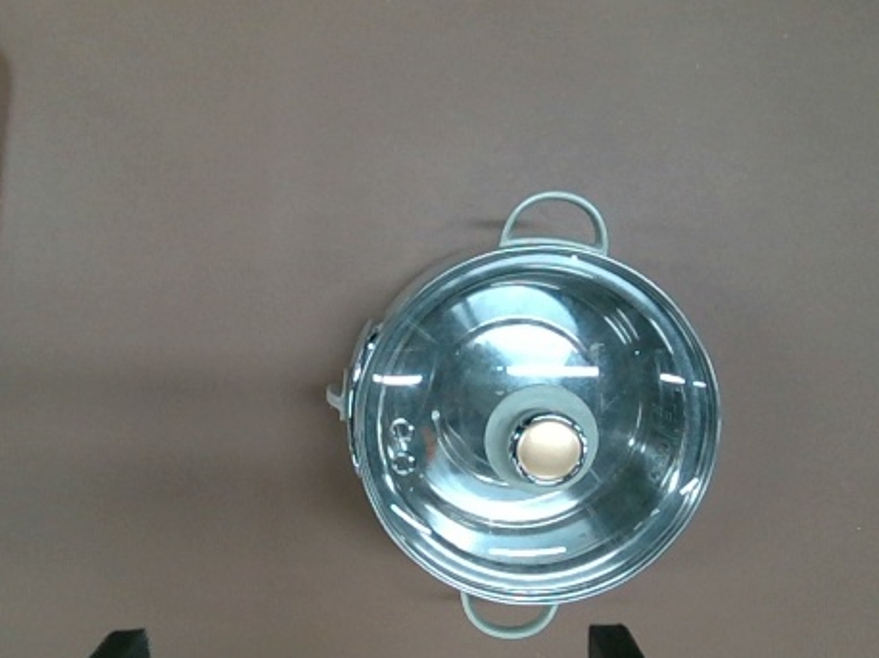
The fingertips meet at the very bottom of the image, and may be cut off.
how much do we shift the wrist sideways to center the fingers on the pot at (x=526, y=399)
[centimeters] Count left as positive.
-7.9
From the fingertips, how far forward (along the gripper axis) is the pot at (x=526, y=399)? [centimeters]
29.0
